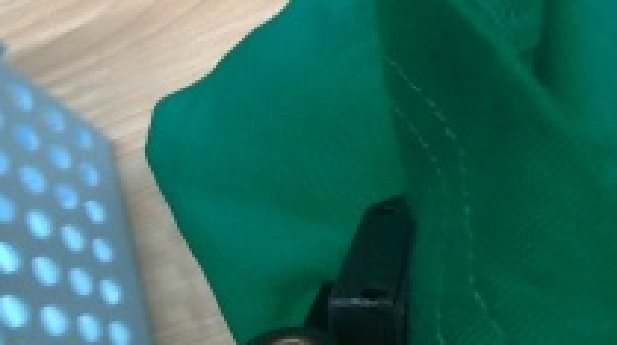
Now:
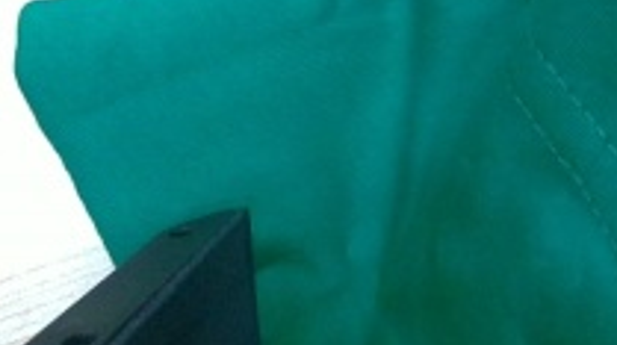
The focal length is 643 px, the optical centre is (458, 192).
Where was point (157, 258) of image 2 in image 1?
on the gripper
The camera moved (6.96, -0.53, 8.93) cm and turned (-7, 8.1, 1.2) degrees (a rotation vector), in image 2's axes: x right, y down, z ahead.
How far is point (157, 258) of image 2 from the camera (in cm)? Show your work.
In image 1: it moves with the camera, so can't triangulate
Estimated depth ~ 7.9 cm
